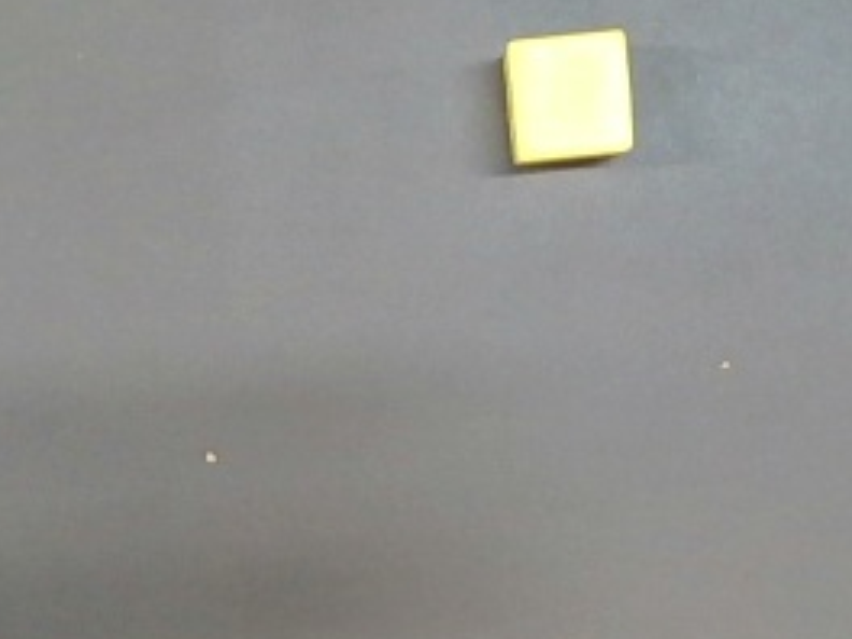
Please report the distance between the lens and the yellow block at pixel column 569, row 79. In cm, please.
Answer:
It's roughly 51.5 cm from the lens.
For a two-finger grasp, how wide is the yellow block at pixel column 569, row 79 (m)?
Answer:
0.051 m wide.
